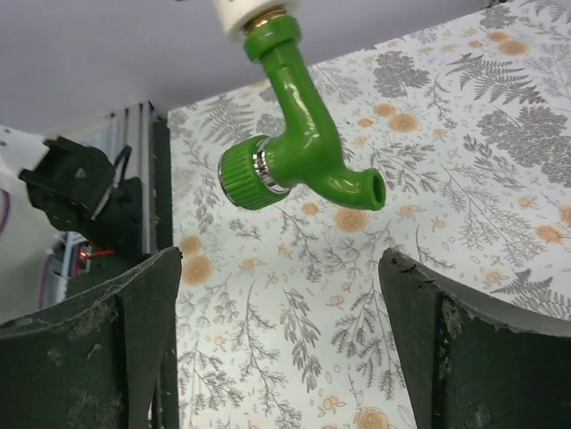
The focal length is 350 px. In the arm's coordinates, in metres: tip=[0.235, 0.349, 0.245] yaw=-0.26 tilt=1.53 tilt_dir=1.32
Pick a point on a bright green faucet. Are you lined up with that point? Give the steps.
Bright green faucet: at (260, 169)
Where the gripper would land if lowered straight down: (317, 378)
Error right in the picture ≈ -0.009 m
Error up in the picture ≈ 0.049 m
Picture right, in the arm's axes = (cos(yaw), sin(yaw)) = (cos(-0.26), sin(-0.26)) = (0.966, -0.257)
Picture up, in the arm's axes = (-sin(yaw), cos(yaw)) = (0.257, 0.966)
Move = error right × picture right + error up × picture up = -0.009 × (0.966, -0.257) + 0.049 × (0.257, 0.966) = (0.004, 0.050) m
New position = tip + move = (0.235, 0.349) + (0.004, 0.050) = (0.239, 0.399) m
Distance to move = √(0.004² + 0.050²) = 0.050 m
Lined up (within 0.02 m)? 0.050 ≥ 0.02, so no
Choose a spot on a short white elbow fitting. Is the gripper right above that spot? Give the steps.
Short white elbow fitting: at (238, 17)
Where the gripper would land if lowered straight down: (317, 378)
Error right in the picture ≈ -0.007 m
Error up in the picture ≈ 0.082 m
Picture right, in the arm's axes = (cos(yaw), sin(yaw)) = (cos(-0.26), sin(-0.26)) = (0.966, -0.257)
Picture up, in the arm's axes = (-sin(yaw), cos(yaw)) = (0.257, 0.966)
Move = error right × picture right + error up × picture up = -0.007 × (0.966, -0.257) + 0.082 × (0.257, 0.966) = (0.014, 0.081) m
New position = tip + move = (0.235, 0.349) + (0.014, 0.081) = (0.249, 0.430) m
Distance to move = √(0.014² + 0.081²) = 0.082 m
Lined up (within 0.02 m)? 0.082 ≥ 0.02, so no
